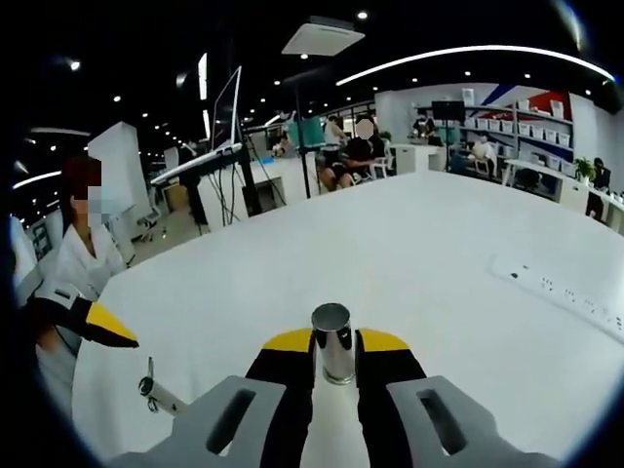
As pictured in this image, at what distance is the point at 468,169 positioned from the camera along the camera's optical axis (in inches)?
120.23

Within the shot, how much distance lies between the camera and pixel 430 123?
339.9 cm

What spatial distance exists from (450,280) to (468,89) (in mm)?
5757

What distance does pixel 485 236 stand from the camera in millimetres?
260

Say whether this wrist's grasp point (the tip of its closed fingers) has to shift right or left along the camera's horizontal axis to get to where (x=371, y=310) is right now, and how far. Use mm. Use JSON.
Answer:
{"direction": "right", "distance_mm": 39}

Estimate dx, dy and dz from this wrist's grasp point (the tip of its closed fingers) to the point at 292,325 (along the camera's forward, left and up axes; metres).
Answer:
(0.049, 0.033, -0.017)

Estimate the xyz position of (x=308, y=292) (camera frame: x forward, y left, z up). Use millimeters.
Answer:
(213, 18, -58)

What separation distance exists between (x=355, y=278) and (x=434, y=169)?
3743mm

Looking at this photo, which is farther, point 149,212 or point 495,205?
point 149,212

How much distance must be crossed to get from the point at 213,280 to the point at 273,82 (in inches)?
187.25

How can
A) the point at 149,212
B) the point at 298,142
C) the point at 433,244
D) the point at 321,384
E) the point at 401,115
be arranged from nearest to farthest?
the point at 321,384 → the point at 433,244 → the point at 298,142 → the point at 149,212 → the point at 401,115

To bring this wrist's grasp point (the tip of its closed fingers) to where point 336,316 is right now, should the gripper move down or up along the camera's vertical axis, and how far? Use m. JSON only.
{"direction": "up", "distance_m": 0.022}

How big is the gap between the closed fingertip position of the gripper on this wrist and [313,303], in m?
0.074

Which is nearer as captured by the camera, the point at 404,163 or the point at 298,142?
the point at 298,142

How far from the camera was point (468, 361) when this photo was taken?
107 millimetres

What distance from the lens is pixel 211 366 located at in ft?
0.431

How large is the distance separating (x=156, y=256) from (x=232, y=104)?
43.9 cm

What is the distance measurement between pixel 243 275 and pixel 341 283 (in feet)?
0.426

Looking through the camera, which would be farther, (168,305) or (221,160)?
(221,160)

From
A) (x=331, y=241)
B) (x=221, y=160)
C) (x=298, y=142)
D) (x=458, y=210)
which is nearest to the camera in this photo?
(x=331, y=241)

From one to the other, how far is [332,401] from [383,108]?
6.399 meters

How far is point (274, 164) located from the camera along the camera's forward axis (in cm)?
189.5

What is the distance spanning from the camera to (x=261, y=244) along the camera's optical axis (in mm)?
334

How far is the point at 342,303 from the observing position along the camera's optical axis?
7.59 inches

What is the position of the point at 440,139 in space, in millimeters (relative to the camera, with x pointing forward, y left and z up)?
(3236, -2219, 1904)

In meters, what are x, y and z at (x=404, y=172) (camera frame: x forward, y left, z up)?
(3.067, -1.273, 1.072)

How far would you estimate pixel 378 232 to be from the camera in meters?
0.319
